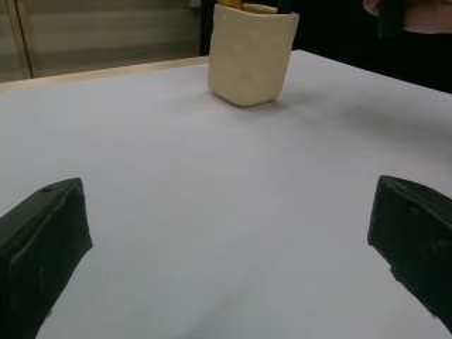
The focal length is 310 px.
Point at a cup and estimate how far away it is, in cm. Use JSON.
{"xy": [253, 31], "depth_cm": 33.2}
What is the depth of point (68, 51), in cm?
141.6
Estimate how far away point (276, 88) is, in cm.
39.6
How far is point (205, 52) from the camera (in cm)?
152.6
